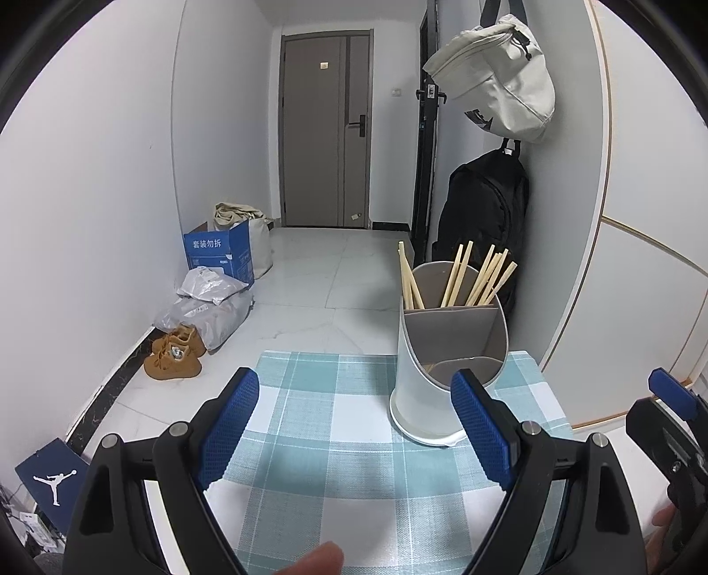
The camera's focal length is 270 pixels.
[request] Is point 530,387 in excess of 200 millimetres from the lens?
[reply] Yes.
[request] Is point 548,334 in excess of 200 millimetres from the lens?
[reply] Yes.
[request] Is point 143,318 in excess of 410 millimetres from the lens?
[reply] Yes.
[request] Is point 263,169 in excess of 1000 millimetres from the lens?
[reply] Yes.
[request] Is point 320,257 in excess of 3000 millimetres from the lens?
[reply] No.
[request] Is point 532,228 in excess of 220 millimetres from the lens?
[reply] Yes.
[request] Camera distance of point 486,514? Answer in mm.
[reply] I'd estimate 187 millimetres.
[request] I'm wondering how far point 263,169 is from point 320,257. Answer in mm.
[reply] They're about 1064 millimetres apart.
